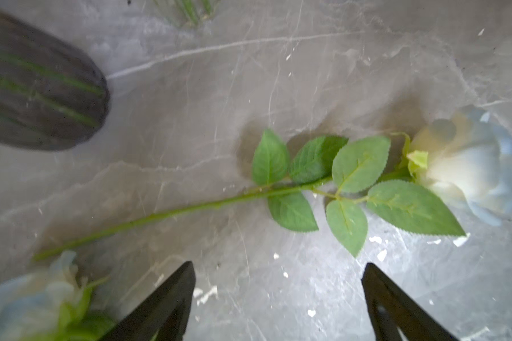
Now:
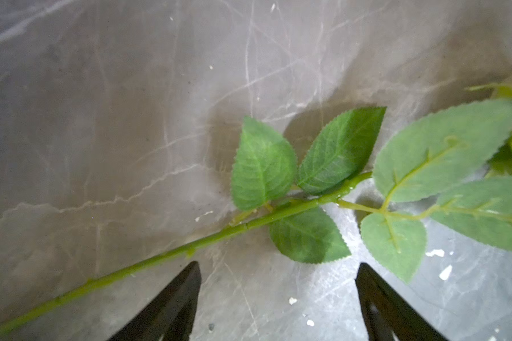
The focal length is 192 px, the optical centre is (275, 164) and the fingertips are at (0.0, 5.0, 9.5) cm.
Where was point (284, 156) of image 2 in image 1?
[282, 152]
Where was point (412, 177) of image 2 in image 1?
[352, 176]
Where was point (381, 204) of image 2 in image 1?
[336, 192]
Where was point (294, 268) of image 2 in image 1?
[280, 233]
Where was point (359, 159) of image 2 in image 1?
[327, 165]
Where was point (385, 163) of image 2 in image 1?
[338, 166]
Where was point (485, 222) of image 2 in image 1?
[396, 211]
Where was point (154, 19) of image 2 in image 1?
[222, 70]
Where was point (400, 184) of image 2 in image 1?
[346, 180]
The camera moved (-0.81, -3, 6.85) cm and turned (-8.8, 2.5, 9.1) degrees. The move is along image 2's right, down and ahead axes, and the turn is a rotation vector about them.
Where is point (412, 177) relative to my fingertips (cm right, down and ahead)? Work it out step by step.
Match in image 1: (352, 176)
Lens distortion: small
Corrected for the turn = (352, 176) rotated by (8.8, -2.5, -9.1) degrees = (342, 135)
Shift in x = 342 - 412 = -70 px
Pixels from centre = 342 - 275 = 67 px
Depth = (focal length * move right - pixels from centre * move ahead) / shift = (192 * (-0.81) - 67 * 6.85) / (-70) = (-155.52 - 458.95) / (-70) = -614.47 / (-70) = 8.8 cm
Right of the camera = (x - centre x) * depth / focal length = (412 - 275) * 8.8 / 192 = 6.3 cm
Down from the camera = (y - centre y) * depth / focal length = (177 - 164) * 8.8 / 192 = 0.6 cm
Offset = (right, down, depth) - fingertips = (6.3, 0.6, 8.8) - (0.0, 5.0, 9.5) = (6.3, -4.4, -0.7) cm
Between the fingers? no
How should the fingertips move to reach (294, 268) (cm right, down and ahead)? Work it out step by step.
Match in image 1: (280, 233)
Lens distortion: small
Corrected for the turn = (280, 233) rotated by (8.8, -2.5, -9.1) degrees = (280, 200)
Shift in y = 200 - 268 = -68 px
Pixels from centre = 200 - 164 = 36 px
Depth = (focal length * move down - pixels from centre * move ahead) / shift = (192 * (-3) - 36 * 6.85) / (-68) = (-576 - 246.6) / (-68) = -822.6 / (-68) = 12.1 cm
Right of the camera ≈ 1.2 cm
Down from the camera ≈ 6.2 cm
Offset = (right, down, depth) - fingertips = (1.2, 6.2, 12.1) - (0.0, 5.0, 9.5) = (1.2, 1.2, 2.6) cm
Between the fingers? no
